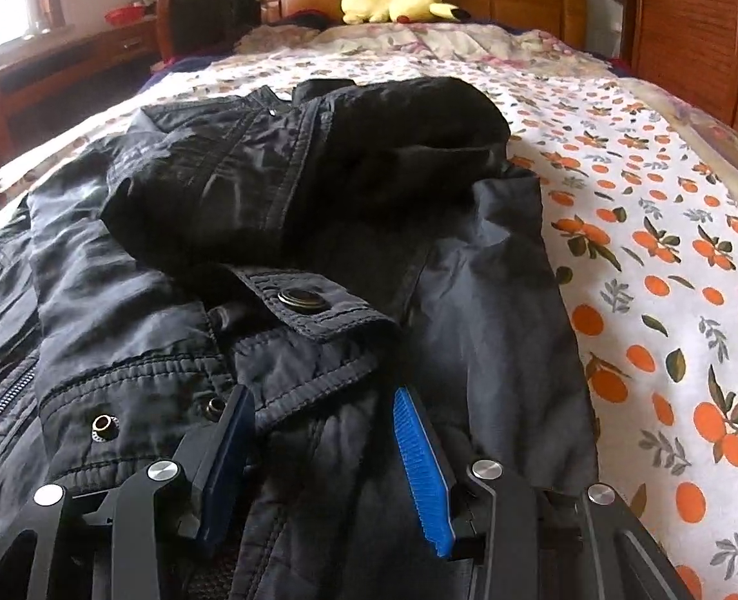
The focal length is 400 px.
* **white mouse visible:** NO
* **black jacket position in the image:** x=261, y=257
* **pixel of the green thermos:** not in view
